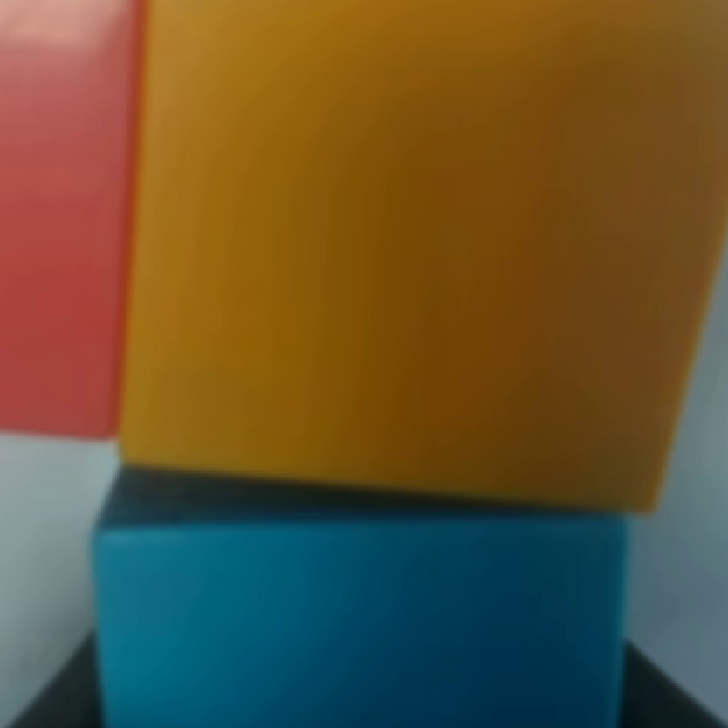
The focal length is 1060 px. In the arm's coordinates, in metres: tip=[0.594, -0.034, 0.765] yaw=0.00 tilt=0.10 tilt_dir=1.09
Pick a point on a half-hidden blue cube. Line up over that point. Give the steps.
Half-hidden blue cube: pixel (309, 646)
Where the gripper would land: (322, 652)
Gap right in the picture ≈ -0.004 m
Gap up in the picture ≈ 0.013 m
Picture right, in the arm's axes = (cos(yaw), sin(yaw)) = (cos(0.00), sin(0.00)) = (1.000, 0.000)
Picture up, in the arm's axes = (-sin(yaw), cos(yaw)) = (0.000, 1.000)
Move = gap right × picture right + gap up × picture up = -0.004 × (1.000, 0.000) + 0.013 × (0.000, 1.000) = (-0.004, 0.013) m
New position = tip + move = (0.594, -0.034) + (-0.004, 0.013) = (0.590, -0.021) m
Length of the move = √((-0.004)² + 0.013²) = 0.014 m
Lined up before the move (within 0.02 m)? 0.014 < 0.02, so yes
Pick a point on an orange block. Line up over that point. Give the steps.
Orange block: pixel (439, 189)
Where the gripper would land: (322, 652)
Gap right in the picture ≈ 0.006 m
Gap up in the picture ≈ 0.054 m
Picture right, in the arm's axes = (cos(yaw), sin(yaw)) = (cos(0.00), sin(0.00)) = (1.000, 0.000)
Picture up, in the arm's axes = (-sin(yaw), cos(yaw)) = (0.000, 1.000)
Move = gap right × picture right + gap up × picture up = 0.006 × (1.000, 0.000) + 0.054 × (0.000, 1.000) = (0.006, 0.054) m
New position = tip + move = (0.594, -0.034) + (0.006, 0.054) = (0.600, 0.020) m
Length of the move = √(0.006² + 0.054²) = 0.054 m
Lined up before the move (within 0.02 m)? 0.054 ≥ 0.02, so no
